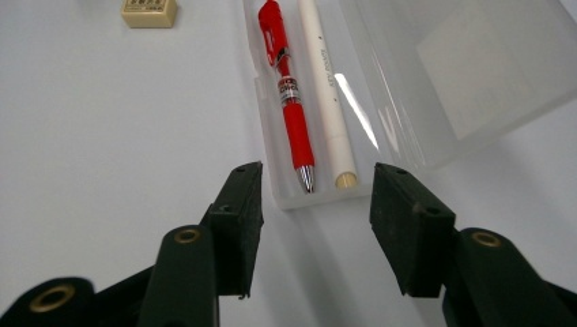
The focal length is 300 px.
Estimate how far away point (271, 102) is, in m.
0.18
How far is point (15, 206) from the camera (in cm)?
16.2
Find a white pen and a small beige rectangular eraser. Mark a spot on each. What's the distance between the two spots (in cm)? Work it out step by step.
White pen: pixel (342, 160), depth ≈ 15.2 cm
Small beige rectangular eraser: pixel (147, 14), depth ≈ 20.0 cm
Gap in the image plane ≈ 15.9 cm
Depth gap = 20.0 − 15.2 = 4.8 cm
Distance = √(gap in the image plane² + depth gap²) = √(15.9² + 4.8²) = 16.6 cm
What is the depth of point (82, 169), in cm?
16.9
